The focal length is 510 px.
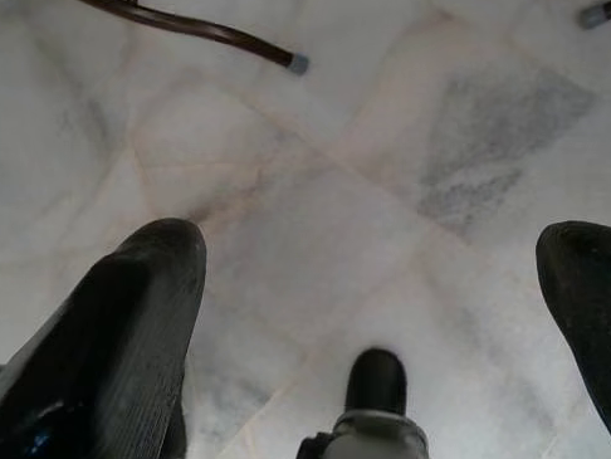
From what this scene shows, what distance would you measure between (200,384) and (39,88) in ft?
1.731

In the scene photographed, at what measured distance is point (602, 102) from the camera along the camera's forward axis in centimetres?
64.3

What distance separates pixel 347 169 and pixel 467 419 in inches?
13.42

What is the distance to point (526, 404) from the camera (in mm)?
616

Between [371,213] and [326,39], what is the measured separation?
10.11 inches

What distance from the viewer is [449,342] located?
635 millimetres

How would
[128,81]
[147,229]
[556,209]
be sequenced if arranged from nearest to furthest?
[147,229] → [556,209] → [128,81]

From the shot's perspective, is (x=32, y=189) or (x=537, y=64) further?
(x=32, y=189)

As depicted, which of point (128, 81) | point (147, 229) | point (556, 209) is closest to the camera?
point (147, 229)

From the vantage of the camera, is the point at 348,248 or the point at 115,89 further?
the point at 115,89

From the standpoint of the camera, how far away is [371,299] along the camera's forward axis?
0.655 metres

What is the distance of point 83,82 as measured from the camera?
772 mm

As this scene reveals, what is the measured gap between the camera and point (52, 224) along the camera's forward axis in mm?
748

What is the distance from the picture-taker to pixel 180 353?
0.293 ft

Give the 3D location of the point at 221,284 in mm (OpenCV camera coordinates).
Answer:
(-112, 74, 686)

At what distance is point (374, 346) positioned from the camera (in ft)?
2.126

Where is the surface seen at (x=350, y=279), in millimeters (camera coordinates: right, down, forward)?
(57, 65, 662)

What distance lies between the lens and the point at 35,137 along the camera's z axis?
77.9 centimetres

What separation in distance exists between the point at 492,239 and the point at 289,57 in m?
0.354

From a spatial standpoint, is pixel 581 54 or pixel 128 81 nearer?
pixel 581 54

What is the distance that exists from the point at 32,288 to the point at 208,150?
33.0 centimetres

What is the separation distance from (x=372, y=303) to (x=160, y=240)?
1.924ft

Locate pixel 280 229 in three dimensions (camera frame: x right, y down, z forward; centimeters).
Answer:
(-3.3, 0.0, 68.3)
